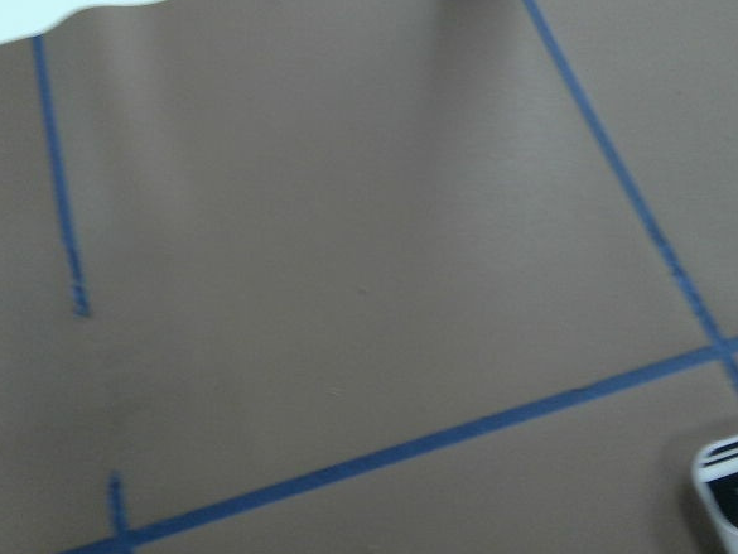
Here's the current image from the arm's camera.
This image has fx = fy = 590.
Estimate the distance between the camera and the surface at 196,128. Give it in cm. Use a full sentence.
The range from the camera to the surface at 196,128 is 45.3 centimetres.
What's the depth of the surface at 459,417 in this frame, in cm? Use a full sentence.
The surface at 459,417 is at a depth of 37.0 centimetres.
What distance is there between the surface at 444,383 and the surface at 196,128, in cm? Use a full sentence.
Going straight from the surface at 444,383 to the surface at 196,128 covers 26.8 centimetres.
Find the depth of the surface at 620,365. Give it in cm. Use a full sentence.
The estimated depth of the surface at 620,365 from the camera is 37.5 centimetres.
Tell me the distance from the viewpoint to the surface at 409,271. Give it in cm. Use a full sentence.
The camera's distance to the surface at 409,271 comes out to 40.5 centimetres.
How far into the scene is the surface at 444,383, counting from the camera, in cm? Use a full sentence.
Along the camera's viewing axis, the surface at 444,383 is 37.8 centimetres out.
Calculate the distance from the surface at 620,365 to the surface at 24,154. Give it in cm. Use a full sentence.
The distance from the surface at 620,365 to the surface at 24,154 is 45.8 centimetres.
